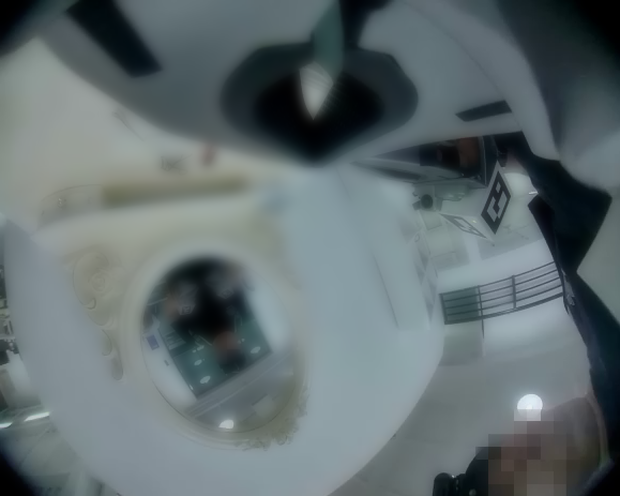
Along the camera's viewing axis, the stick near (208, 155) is 0.295 metres out.
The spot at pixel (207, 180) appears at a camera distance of 0.398 metres.
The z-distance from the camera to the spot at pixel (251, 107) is 0.045 metres.
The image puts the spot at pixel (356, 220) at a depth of 1.083 metres.
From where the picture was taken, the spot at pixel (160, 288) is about 0.331 metres away.
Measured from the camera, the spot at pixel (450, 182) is 0.122 metres away.
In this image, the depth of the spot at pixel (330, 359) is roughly 0.647 metres.
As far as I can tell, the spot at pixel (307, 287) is 0.672 metres from the camera.
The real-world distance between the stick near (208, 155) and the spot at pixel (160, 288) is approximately 0.359 metres.
